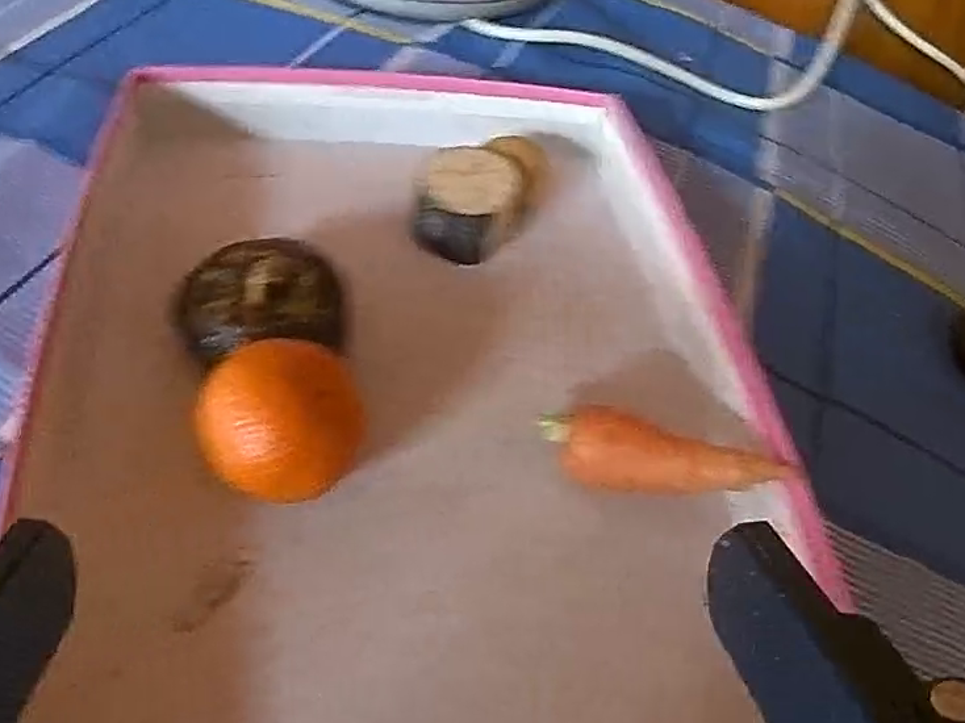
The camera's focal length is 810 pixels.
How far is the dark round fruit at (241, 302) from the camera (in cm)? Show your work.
True size: about 4.7 cm
Opposite edges: (173, 312), (343, 289)
Size in pixels = sqrt((343 - 173)^2 + (312 - 289)^2) = 172 px
Distance from the camera = focal length * true size / size in pixels = 810 * 4.7 / 172 = 22.1 cm
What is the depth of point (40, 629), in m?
0.09
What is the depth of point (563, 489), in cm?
20.6
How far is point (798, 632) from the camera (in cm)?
8.0
